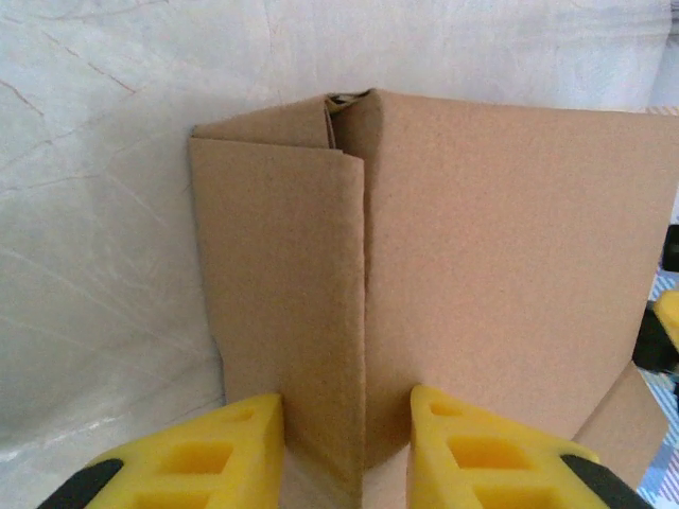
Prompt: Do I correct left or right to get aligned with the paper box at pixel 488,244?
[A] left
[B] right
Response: B

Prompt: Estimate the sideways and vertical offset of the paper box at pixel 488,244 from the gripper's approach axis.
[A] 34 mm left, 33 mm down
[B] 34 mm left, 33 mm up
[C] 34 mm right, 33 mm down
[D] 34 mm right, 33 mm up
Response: D

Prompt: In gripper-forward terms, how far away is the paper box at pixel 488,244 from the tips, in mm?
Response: 18 mm

